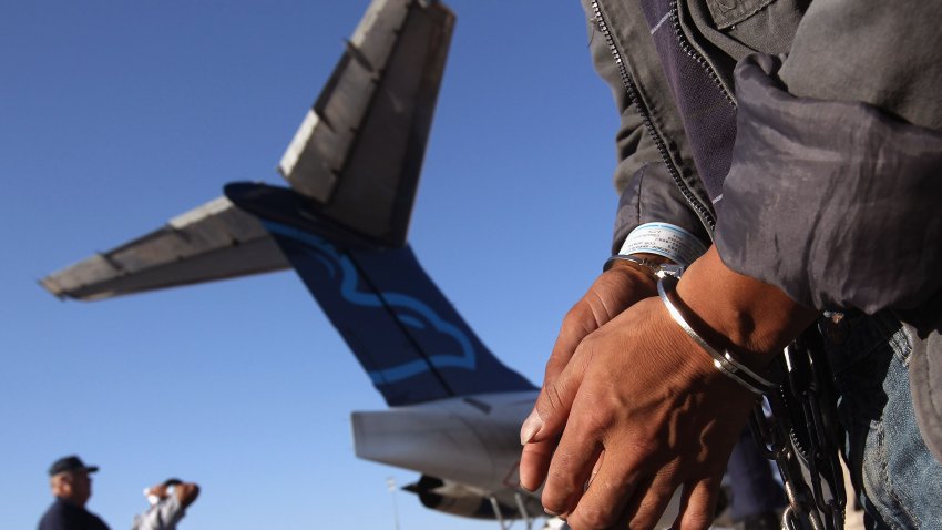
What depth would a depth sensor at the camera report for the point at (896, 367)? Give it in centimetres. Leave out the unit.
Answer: 97.9
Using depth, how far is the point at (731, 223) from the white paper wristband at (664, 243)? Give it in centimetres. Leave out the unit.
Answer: 29.9
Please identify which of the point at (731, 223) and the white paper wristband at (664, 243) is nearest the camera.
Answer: point at (731, 223)
